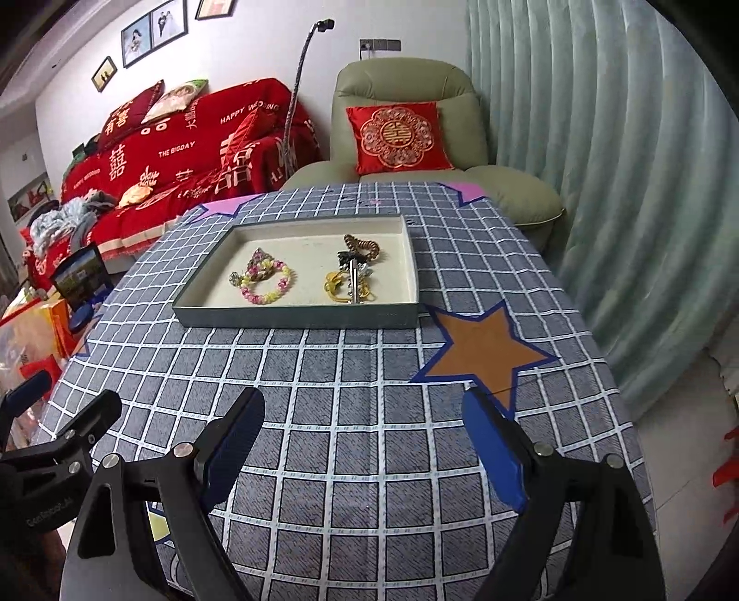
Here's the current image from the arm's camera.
Between the spot at <479, 417> and the shallow grey tray at pixel <296, 318>, the one lying at greater depth is the shallow grey tray at pixel <296, 318>.
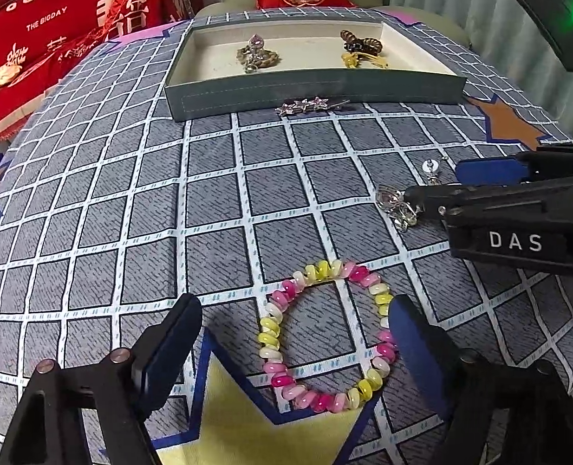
Between the spot at <186, 399> and the spot at <217, 289>, the one lying at greater depth is the spot at <217, 289>.
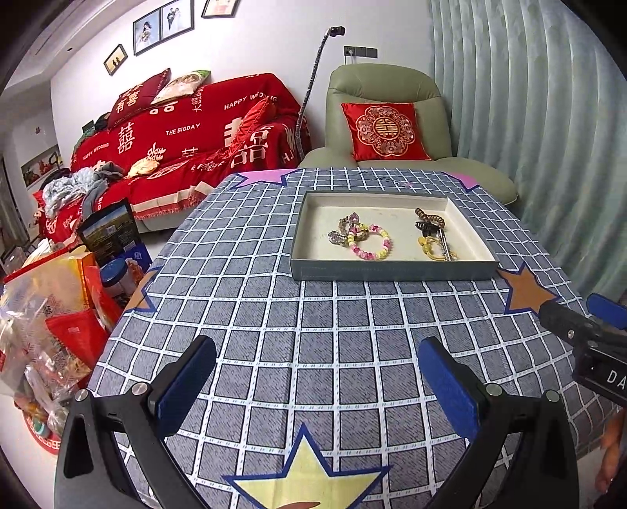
Between the shallow grey tray at pixel <391, 271> and the red sofa at pixel <188, 148>, the one lying at greater depth is the red sofa.
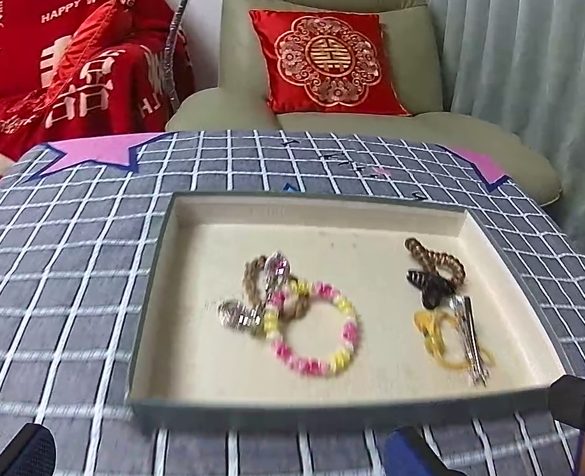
Between the tray at pixel <341, 413> and the spot at <231, 385>, the one lying at greater depth is the spot at <231, 385>.
